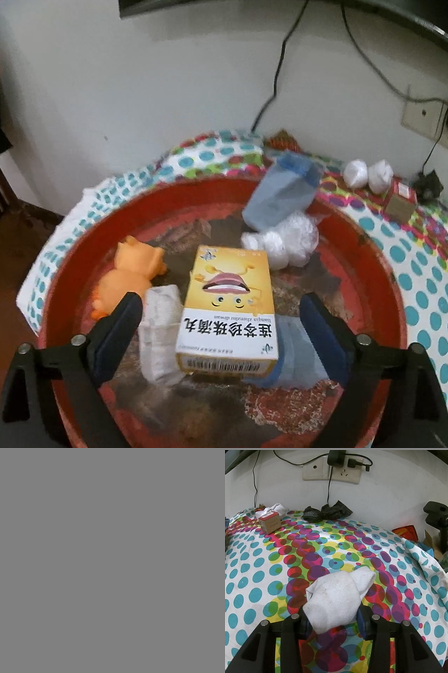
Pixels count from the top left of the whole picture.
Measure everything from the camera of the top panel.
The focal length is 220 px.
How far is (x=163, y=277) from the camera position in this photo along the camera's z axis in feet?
0.684

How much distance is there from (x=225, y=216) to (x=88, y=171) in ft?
2.336

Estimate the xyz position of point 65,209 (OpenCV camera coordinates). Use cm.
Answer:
(-95.0, -9.8, 104.4)

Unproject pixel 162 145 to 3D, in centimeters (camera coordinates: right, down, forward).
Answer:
(-15.9, -20.4, 52.3)

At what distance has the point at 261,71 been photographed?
0.325 metres

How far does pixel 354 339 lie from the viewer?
0.063 meters

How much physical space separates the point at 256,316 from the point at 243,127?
40.3 cm

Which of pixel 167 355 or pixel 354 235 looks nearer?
pixel 167 355

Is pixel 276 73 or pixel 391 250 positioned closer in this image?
pixel 391 250

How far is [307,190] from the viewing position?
0.219m

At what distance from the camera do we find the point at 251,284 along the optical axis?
128 mm

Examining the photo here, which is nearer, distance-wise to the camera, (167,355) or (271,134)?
(167,355)

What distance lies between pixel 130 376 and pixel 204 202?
0.218 metres

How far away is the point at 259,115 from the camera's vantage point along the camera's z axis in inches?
15.42

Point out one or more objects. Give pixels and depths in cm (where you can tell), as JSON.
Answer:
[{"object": "white sock", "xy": [160, 330], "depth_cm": 12.2}, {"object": "blue-grey sock", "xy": [279, 194], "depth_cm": 21.2}, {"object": "red round tray", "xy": [387, 278], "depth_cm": 15.2}, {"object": "yellow medicine box", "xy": [227, 306], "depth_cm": 11.3}, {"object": "clear plastic bag", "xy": [283, 238]}, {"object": "orange toy", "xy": [128, 274], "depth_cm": 16.3}]

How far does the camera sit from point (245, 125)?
417 mm

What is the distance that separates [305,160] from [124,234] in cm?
22.0

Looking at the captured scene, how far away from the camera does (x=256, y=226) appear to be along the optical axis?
0.222 m
